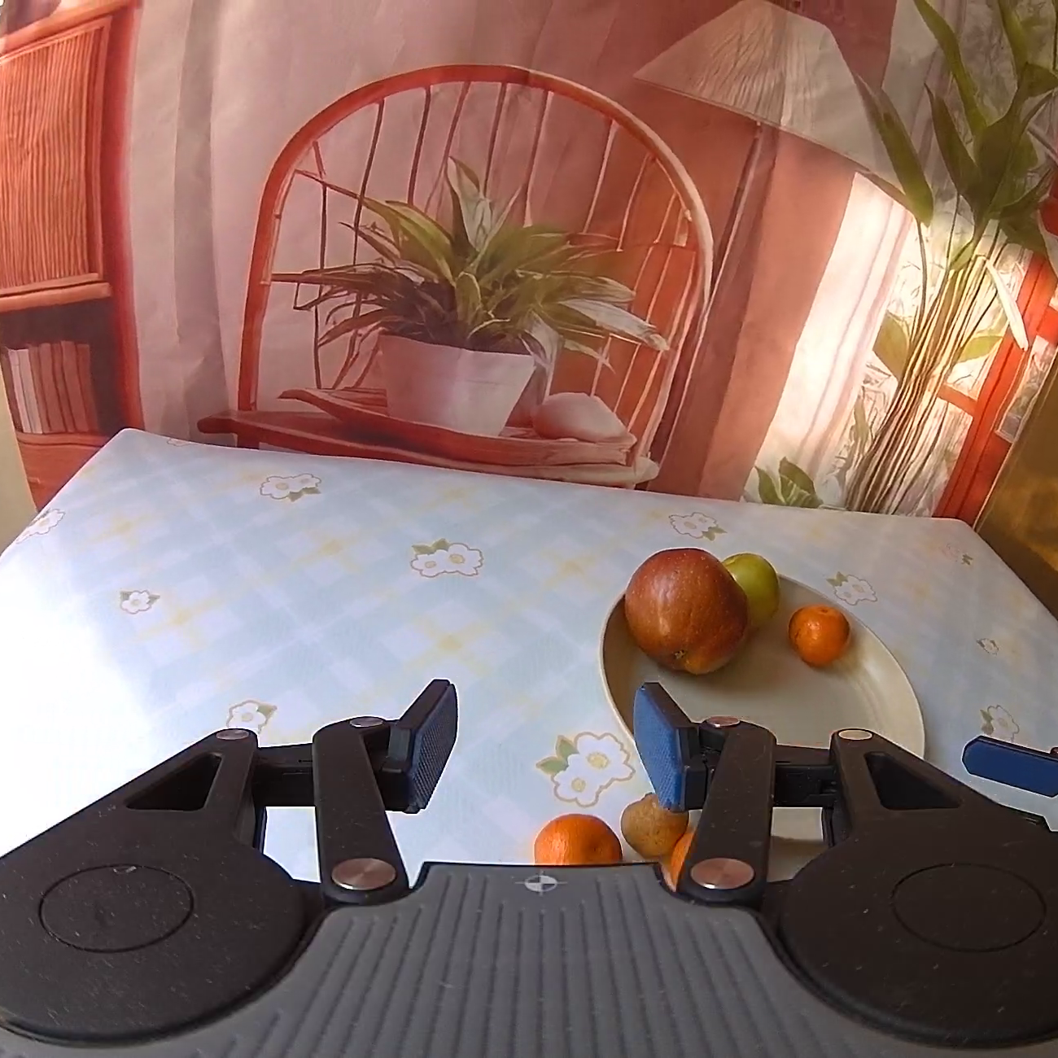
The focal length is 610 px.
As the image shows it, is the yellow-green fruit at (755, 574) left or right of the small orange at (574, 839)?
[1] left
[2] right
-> 2
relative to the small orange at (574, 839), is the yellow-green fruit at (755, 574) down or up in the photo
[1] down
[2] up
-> 2
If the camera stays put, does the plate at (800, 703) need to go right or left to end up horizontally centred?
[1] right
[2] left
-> 2
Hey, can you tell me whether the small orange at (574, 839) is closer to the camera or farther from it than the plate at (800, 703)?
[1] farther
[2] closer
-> 2
